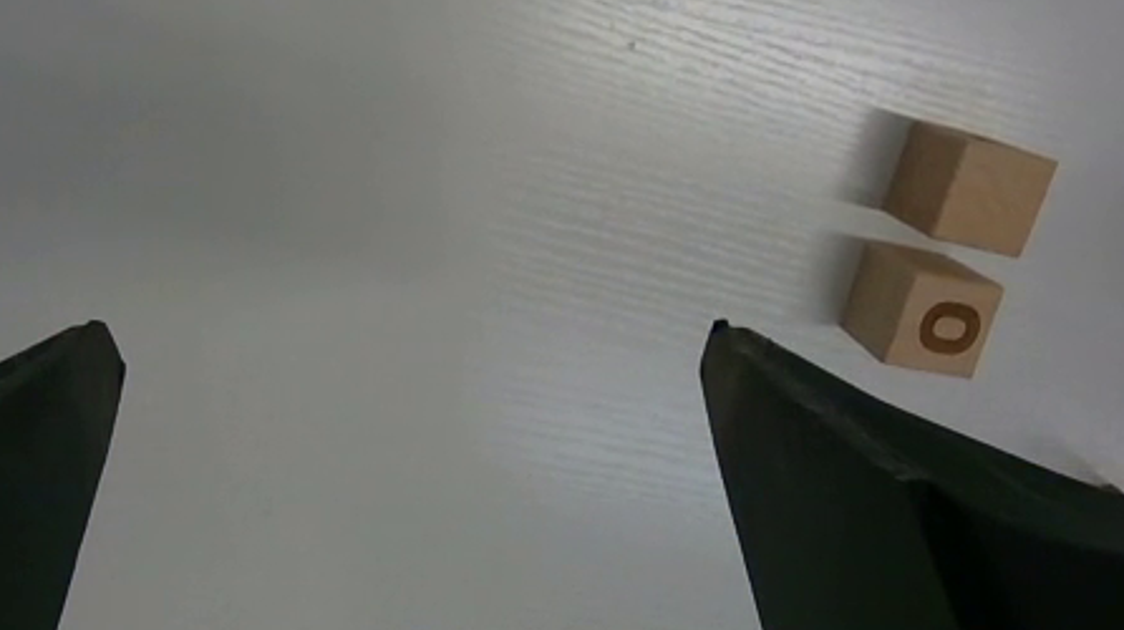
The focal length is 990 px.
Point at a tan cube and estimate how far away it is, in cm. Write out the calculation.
Position in the image: (921, 311)
Edges: (902, 367), (938, 255)
Apparent size = √((938 − 902)² + (367 − 255)²) = 118 px
Real size ≈ 3.6 cm
Depth = focal length × real size / apparent size = 990 × 3.6 / 118 = 30.2 cm
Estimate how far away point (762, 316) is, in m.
0.32
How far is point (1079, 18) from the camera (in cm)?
29.4
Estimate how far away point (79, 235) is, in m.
0.29
